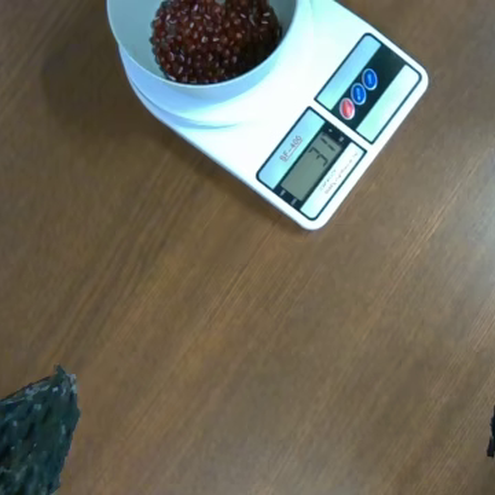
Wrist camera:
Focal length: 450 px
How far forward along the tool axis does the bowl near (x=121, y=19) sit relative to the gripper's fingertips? 9.9 in
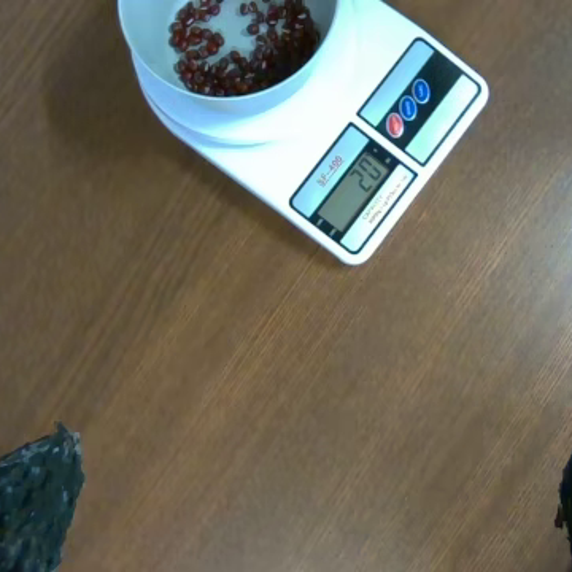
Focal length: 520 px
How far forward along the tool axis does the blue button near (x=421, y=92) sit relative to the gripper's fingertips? 11.4 in
